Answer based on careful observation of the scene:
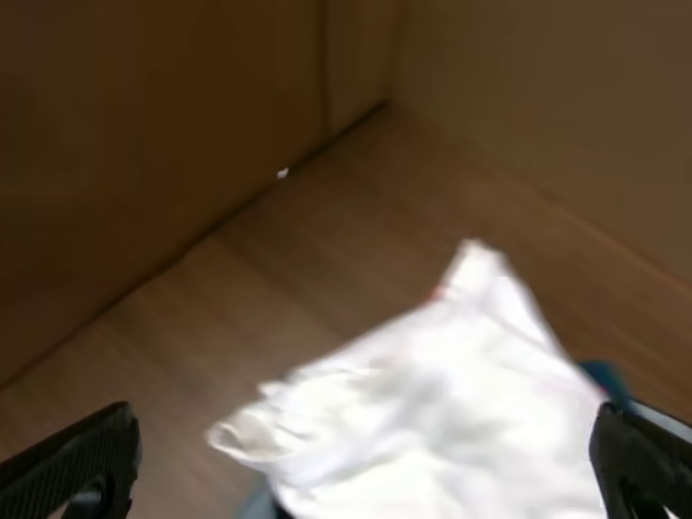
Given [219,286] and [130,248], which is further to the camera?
[219,286]

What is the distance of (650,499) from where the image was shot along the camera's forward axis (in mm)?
76

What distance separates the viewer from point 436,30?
46.9 centimetres

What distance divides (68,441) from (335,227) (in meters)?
0.393

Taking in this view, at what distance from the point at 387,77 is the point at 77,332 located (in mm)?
407

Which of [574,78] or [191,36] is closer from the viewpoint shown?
[191,36]

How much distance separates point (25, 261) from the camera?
325 mm

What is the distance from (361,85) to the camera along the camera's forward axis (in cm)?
50.7

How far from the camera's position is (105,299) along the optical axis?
15.85 inches

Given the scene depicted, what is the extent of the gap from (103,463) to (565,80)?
1.461 ft

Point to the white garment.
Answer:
(441, 389)

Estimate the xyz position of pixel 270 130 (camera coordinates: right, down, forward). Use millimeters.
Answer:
(-70, -120, 439)

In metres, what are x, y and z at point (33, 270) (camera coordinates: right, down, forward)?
(-0.216, 0.008, 0.333)

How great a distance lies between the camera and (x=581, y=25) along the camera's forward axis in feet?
1.205

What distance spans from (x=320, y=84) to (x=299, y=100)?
3.0cm

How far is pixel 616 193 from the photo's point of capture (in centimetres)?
43.9

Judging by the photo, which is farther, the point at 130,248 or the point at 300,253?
the point at 300,253

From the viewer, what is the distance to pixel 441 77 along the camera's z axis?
49.9cm
